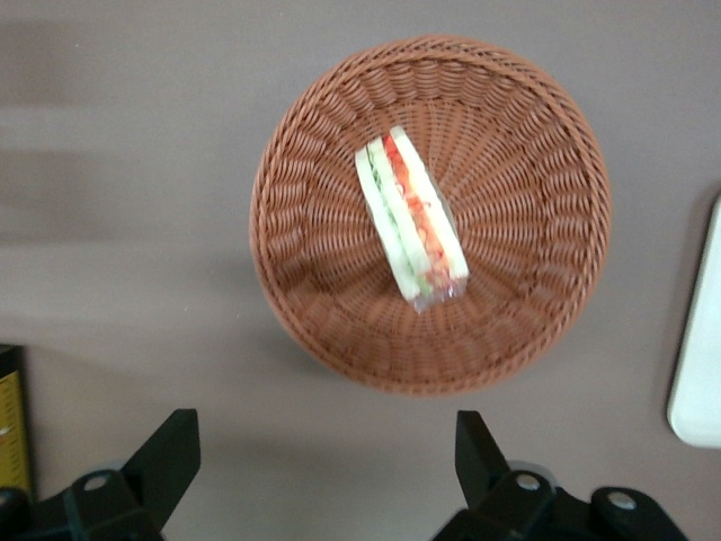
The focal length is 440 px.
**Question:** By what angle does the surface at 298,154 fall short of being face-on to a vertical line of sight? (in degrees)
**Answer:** approximately 62 degrees

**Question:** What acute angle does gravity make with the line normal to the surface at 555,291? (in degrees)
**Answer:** approximately 62 degrees

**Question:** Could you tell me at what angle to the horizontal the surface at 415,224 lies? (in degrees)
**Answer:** approximately 44 degrees

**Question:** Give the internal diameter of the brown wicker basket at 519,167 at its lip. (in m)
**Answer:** approximately 0.27 m

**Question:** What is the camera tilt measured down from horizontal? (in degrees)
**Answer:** approximately 78 degrees

